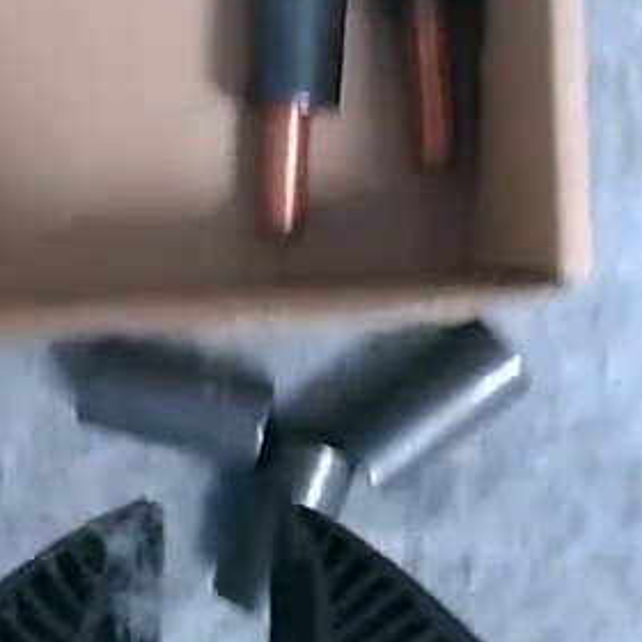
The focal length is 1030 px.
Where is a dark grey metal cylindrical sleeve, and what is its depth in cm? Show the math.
Location: (464, 374)
Edges: (351, 460), (505, 344)
Span in pixels = sqrt((505 - 351)^2 + (460 - 344)^2) = 193 px
True span ≈ 3.4 cm
Distance from the camera = focal length * true span / span in pixels = 1030 * 3.4 / 193 = 18.1 cm
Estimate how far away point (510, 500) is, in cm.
19.9
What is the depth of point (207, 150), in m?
0.198
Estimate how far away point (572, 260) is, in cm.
14.6
